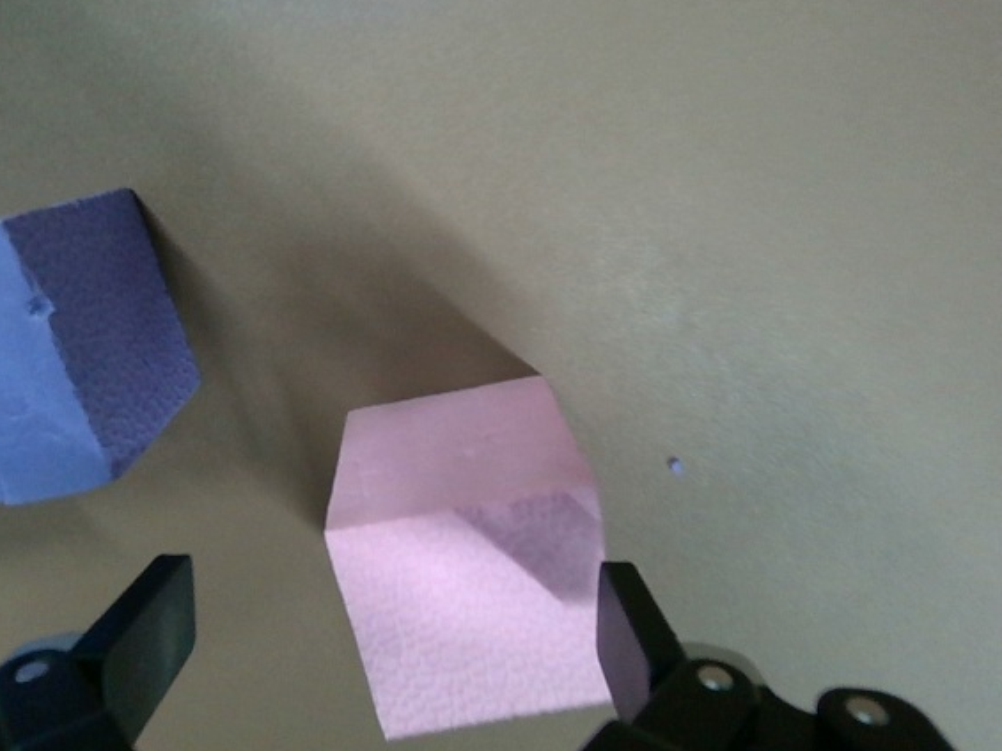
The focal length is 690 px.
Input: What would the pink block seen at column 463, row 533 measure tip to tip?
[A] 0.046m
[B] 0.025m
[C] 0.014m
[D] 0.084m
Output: D
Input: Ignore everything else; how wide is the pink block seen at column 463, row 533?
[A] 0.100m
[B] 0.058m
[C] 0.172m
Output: B
